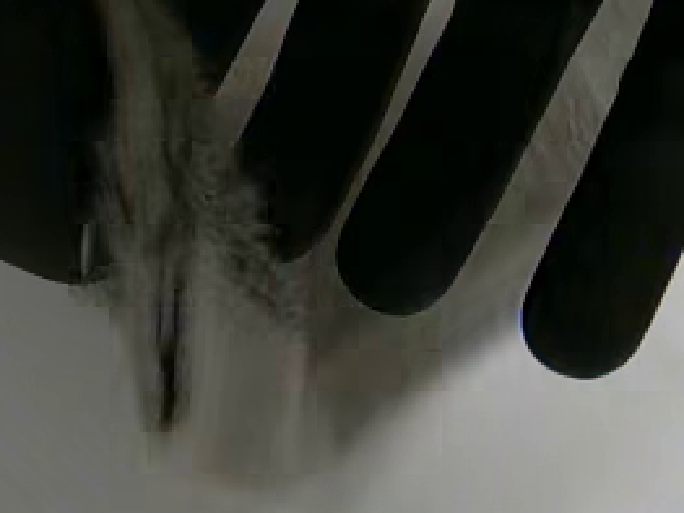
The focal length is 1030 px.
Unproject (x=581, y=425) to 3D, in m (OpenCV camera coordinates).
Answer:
(0.062, 0.045, 0.270)

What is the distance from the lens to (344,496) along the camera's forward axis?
245 mm

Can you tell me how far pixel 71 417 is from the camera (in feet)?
0.74

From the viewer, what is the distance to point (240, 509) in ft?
0.78

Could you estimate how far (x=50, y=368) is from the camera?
0.23 meters

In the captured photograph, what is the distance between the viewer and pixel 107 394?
0.757 ft

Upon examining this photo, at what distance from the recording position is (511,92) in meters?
0.15

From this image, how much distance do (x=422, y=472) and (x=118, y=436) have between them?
0.08m

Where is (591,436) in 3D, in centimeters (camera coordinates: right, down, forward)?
(6.5, 4.7, 27.1)

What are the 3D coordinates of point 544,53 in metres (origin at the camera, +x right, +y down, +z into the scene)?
(0.029, -0.029, 0.155)

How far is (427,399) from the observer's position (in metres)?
0.26

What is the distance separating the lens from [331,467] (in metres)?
0.24

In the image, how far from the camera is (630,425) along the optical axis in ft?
0.90
